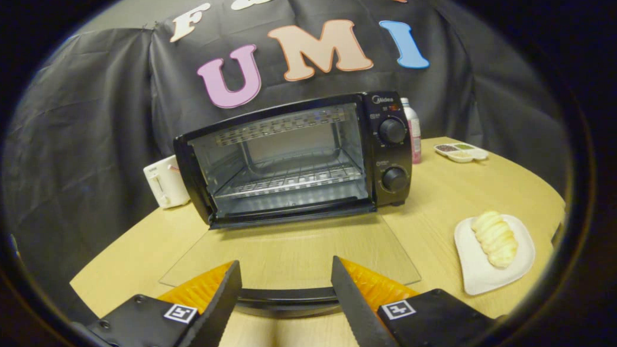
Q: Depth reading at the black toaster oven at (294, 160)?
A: Roughly 47.5 centimeters
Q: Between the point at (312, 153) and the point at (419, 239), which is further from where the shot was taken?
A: The point at (312, 153)
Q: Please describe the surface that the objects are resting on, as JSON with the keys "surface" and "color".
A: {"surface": "table", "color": "light wood"}
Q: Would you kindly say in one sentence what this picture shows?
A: A two-fingered gripper faces a black toaster oven with its door open on a light wooden table, with a bread-like item on a white plate to the right and colorful letters on a dark backdrop behind.
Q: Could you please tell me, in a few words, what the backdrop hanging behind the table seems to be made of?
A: Dark fabric
